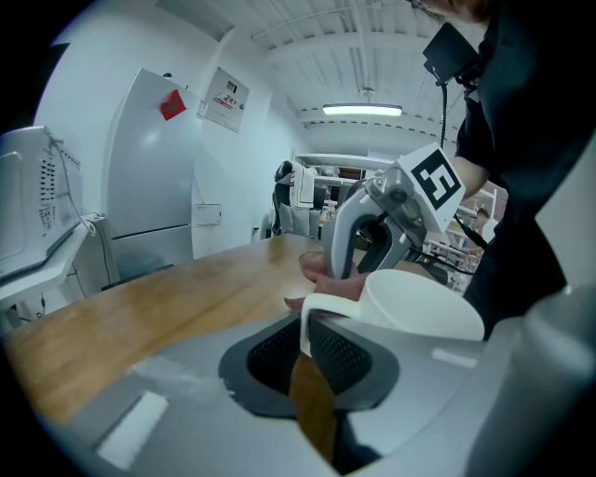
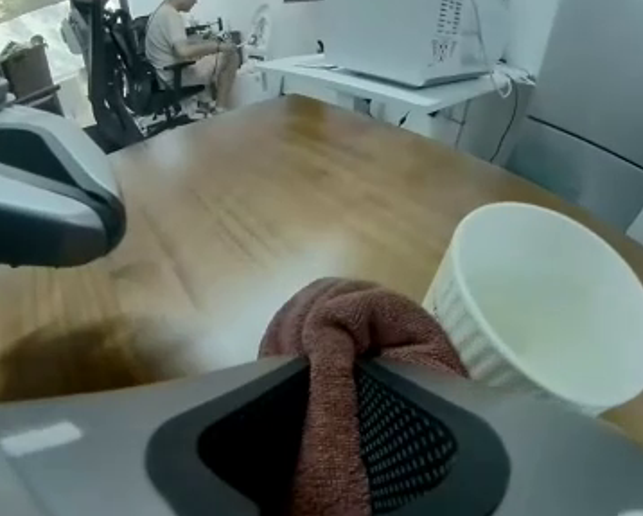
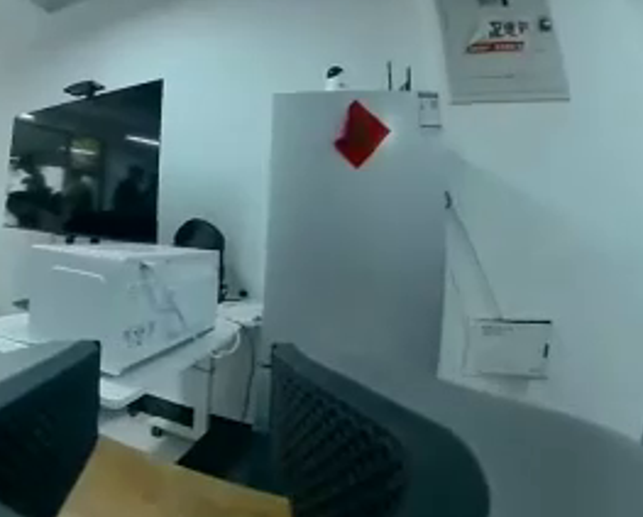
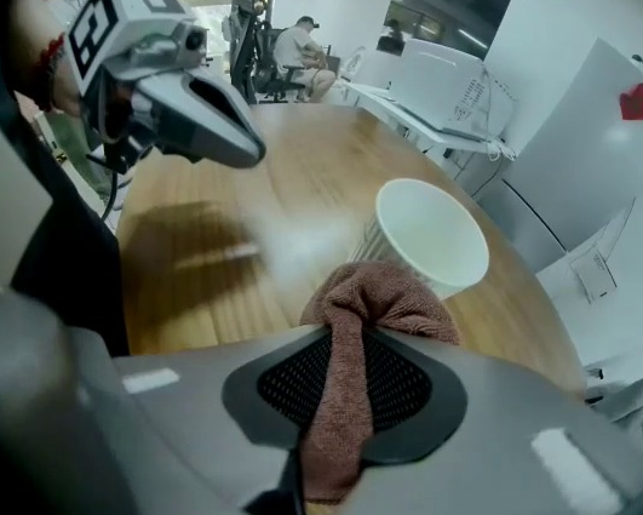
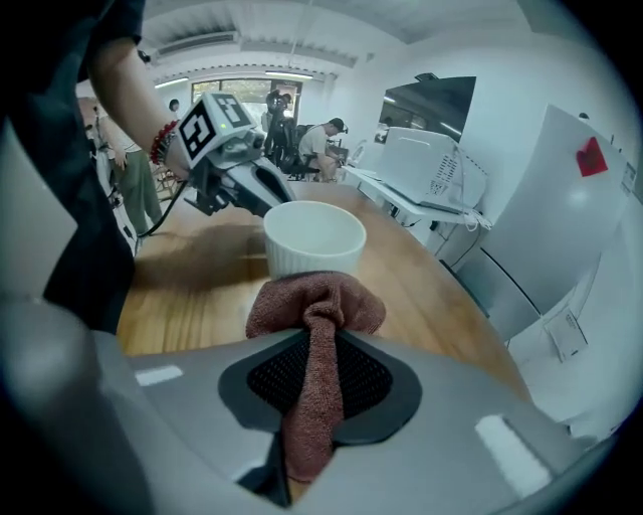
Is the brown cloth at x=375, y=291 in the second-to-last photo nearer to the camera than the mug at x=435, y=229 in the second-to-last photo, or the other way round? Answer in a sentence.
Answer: The nearer one is the brown cloth.
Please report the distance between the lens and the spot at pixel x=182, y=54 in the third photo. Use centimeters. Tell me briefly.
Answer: Depth: 170 cm.
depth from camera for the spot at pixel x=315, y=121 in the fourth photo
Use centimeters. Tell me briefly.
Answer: Looks like 36 cm.
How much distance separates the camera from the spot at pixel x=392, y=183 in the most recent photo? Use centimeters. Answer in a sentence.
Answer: The spot at pixel x=392, y=183 in the most recent photo sits about 57 cm away.
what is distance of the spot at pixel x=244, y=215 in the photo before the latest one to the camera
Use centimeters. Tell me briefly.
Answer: Maybe 20 cm.
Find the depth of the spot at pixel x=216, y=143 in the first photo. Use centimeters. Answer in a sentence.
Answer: Its depth is about 106 cm.
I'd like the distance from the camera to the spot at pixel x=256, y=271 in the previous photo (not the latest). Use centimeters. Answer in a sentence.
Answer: I'd say 17 cm.
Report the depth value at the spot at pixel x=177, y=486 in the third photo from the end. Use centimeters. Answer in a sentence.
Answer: I'd estimate 46 cm.
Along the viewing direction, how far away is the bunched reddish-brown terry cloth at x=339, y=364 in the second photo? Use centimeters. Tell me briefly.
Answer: Maybe 10 cm.
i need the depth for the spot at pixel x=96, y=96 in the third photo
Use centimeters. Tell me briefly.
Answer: Looks like 141 cm.
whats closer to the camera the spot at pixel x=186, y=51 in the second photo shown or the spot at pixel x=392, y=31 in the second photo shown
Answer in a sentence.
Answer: The spot at pixel x=392, y=31 in the second photo shown is closer to the camera.
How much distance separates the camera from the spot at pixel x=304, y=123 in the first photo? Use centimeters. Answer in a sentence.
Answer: The camera is 259 cm from the spot at pixel x=304, y=123 in the first photo.
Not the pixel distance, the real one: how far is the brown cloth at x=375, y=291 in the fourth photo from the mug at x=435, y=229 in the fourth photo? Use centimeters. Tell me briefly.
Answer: 8 cm
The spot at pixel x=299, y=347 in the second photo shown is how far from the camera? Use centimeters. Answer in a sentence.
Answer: Its depth is about 11 cm.
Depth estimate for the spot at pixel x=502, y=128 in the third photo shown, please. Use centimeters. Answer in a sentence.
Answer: I'd say 138 cm.
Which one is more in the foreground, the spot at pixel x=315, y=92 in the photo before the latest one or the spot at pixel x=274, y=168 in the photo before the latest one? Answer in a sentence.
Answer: The spot at pixel x=274, y=168 in the photo before the latest one is closer.
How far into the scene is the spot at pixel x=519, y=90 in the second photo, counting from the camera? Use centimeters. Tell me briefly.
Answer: Roughly 72 cm from the viewpoint.
